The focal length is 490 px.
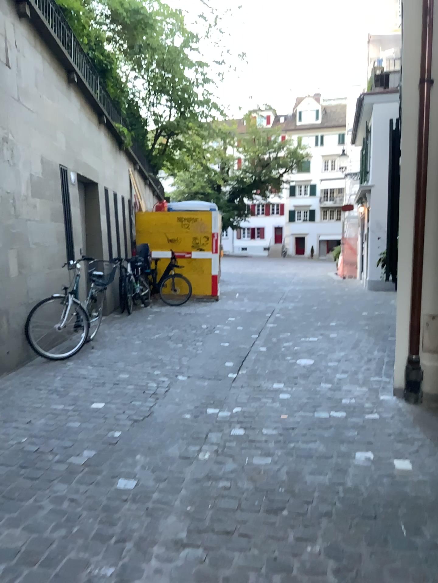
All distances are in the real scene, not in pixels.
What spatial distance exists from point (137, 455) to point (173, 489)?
47 centimetres

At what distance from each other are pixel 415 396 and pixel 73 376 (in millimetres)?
3031

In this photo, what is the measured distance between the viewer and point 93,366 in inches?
196

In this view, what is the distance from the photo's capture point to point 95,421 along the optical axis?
345 centimetres

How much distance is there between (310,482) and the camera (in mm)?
2596

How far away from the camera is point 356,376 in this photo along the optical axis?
15.2 feet

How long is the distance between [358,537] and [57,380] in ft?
10.3

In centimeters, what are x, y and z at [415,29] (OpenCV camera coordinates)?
(151, -196, 373)

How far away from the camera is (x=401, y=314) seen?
3805mm

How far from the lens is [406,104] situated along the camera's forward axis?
12.5 ft

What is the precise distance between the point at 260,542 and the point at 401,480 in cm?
95

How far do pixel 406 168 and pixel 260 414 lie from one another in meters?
2.22

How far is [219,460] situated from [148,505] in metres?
0.64

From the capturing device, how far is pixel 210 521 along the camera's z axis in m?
2.25

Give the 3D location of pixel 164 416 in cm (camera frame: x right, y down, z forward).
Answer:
(-40, 99, 363)

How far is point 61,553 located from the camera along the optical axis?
6.46 ft

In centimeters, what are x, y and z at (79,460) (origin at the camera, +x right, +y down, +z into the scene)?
(-80, 102, 282)

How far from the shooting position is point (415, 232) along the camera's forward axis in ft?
12.0

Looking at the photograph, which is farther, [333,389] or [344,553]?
[333,389]
